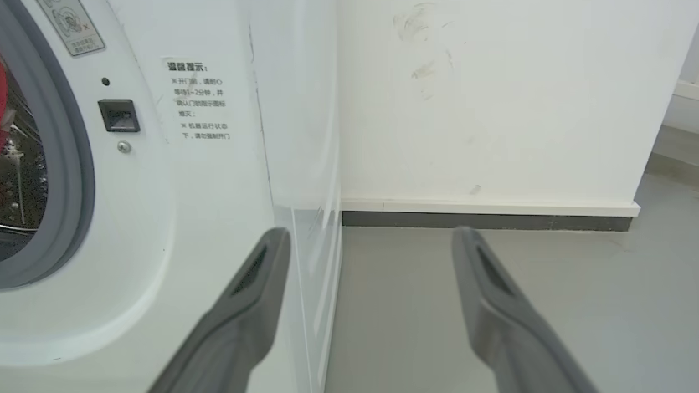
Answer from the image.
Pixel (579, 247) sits 931 millimetres from the camera.
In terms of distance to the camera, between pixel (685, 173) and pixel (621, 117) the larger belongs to pixel (685, 173).
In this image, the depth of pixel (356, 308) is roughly 787 millimetres.
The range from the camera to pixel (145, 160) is 300 millimetres.
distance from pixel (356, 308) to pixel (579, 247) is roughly 551 millimetres
